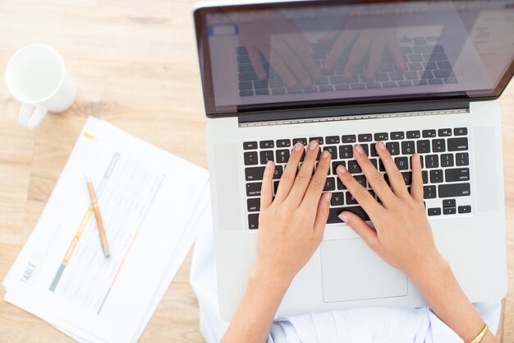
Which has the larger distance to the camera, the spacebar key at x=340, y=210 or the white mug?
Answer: the white mug
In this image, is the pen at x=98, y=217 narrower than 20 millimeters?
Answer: yes
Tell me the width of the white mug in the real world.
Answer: 88 millimeters
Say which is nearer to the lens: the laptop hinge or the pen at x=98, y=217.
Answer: the laptop hinge
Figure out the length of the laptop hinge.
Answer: 289 millimeters
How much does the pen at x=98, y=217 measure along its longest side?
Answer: 122 millimeters
